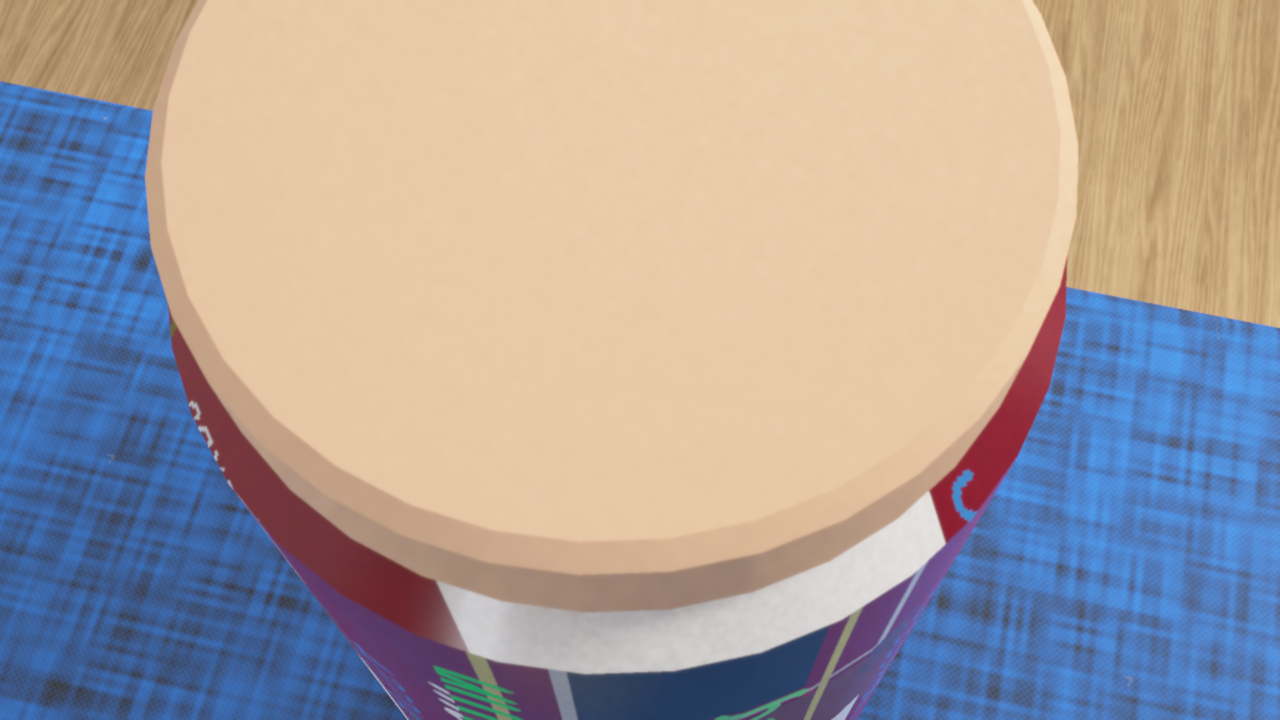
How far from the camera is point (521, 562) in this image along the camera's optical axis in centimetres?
11.5

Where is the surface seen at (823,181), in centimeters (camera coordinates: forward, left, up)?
(12.7, -1.6, 1.5)

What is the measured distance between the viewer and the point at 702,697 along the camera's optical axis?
0.14 meters

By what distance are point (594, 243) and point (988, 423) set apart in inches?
1.57

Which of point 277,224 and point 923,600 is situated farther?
point 923,600

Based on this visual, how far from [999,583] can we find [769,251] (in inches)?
6.37

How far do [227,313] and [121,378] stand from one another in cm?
17.8

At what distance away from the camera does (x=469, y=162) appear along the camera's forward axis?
0.13 metres

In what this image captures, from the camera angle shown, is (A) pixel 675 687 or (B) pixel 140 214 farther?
(B) pixel 140 214

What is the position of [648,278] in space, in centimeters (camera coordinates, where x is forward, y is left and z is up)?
(12.3, -0.1, 0.7)

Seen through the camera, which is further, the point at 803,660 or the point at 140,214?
the point at 140,214

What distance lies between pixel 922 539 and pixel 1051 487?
15.2 cm

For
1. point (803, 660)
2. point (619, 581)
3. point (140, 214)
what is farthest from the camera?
point (140, 214)

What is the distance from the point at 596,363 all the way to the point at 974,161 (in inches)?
1.46

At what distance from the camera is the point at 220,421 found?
0.452 feet

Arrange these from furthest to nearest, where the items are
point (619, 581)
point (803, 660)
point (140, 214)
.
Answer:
point (140, 214) > point (803, 660) > point (619, 581)

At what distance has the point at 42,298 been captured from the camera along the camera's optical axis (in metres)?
0.29

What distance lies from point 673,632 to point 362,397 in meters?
0.03

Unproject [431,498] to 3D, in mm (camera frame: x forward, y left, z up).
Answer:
(116, 16, -11)

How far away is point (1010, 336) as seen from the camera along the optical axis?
0.398 feet

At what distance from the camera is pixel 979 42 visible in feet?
0.44

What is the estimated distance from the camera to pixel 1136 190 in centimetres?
123.0

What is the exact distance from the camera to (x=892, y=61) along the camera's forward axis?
13.2 cm
